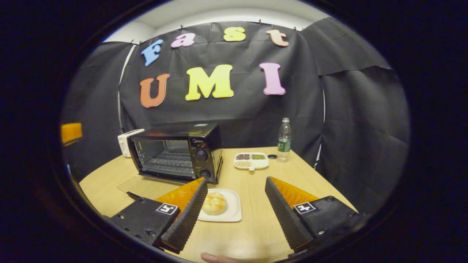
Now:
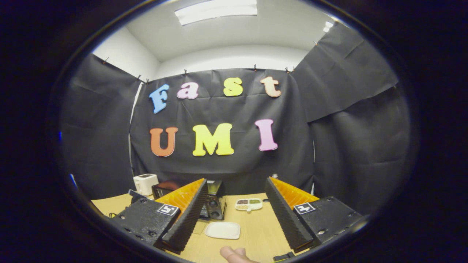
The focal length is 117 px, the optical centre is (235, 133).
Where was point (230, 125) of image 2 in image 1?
[230, 66]
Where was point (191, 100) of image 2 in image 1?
[186, 47]
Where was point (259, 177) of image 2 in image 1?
[263, 125]
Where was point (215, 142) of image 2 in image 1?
[212, 84]
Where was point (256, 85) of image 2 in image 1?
[261, 34]
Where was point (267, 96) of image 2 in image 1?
[273, 44]
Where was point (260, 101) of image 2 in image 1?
[266, 48]
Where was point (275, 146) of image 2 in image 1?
[282, 91]
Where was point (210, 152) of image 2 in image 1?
[206, 94]
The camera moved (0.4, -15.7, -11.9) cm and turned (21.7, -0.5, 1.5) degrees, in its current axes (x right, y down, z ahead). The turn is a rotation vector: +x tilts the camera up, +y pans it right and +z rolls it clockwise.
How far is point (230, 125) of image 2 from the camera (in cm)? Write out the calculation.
In image 1: (230, 66)
Lens distortion: too large to triangulate
Depth ≈ 97.5 cm
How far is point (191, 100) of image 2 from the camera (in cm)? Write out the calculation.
In image 1: (186, 47)
Lens distortion: too large to triangulate
Depth ≈ 101.6 cm
